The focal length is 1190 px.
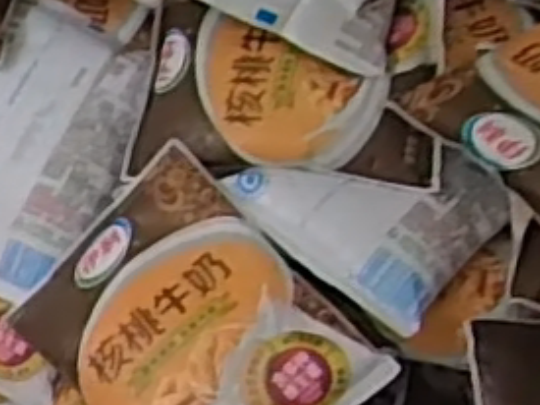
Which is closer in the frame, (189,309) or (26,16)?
(189,309)

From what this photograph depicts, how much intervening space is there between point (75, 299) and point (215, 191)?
0.069m

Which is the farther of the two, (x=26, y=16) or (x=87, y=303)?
(x=26, y=16)

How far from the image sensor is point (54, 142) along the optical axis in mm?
498

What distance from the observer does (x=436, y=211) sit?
1.504 ft

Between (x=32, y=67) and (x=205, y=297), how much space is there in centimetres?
13.9

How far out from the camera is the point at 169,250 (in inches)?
18.12

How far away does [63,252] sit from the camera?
481 millimetres

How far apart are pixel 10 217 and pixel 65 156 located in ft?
0.113

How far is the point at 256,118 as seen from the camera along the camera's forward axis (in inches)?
18.59

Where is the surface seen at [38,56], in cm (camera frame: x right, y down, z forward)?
(-10.0, -6.3, 51.5)

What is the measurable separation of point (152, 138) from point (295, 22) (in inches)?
2.94

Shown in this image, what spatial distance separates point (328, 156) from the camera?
0.464 meters

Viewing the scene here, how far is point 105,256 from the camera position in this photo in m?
0.469

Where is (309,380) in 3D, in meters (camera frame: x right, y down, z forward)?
(0.014, 0.063, 0.423)

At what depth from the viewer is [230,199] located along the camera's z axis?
1.541ft

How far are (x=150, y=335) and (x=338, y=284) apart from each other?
74mm

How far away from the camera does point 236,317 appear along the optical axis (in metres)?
0.438

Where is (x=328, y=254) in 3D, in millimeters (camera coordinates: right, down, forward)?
(22, 20, 458)

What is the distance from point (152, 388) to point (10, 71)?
161mm

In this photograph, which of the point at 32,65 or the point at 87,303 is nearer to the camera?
the point at 87,303
